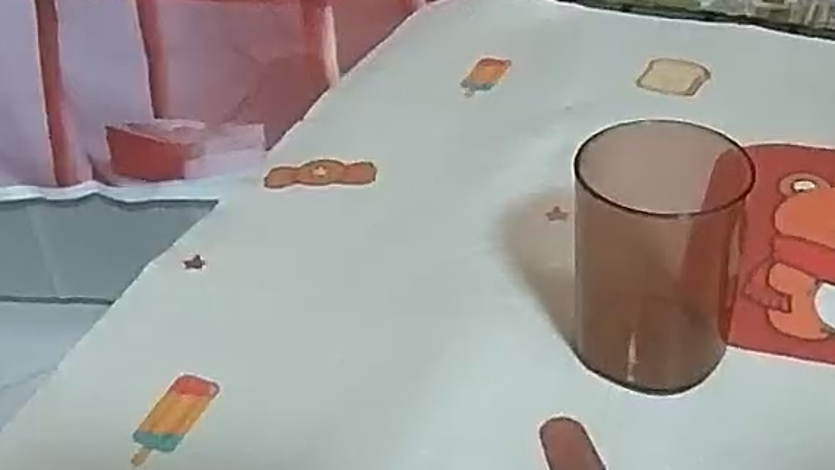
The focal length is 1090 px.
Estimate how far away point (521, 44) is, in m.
0.70
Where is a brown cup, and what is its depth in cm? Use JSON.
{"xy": [660, 277], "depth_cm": 40.6}
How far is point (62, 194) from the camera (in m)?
1.11
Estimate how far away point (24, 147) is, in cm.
107.7
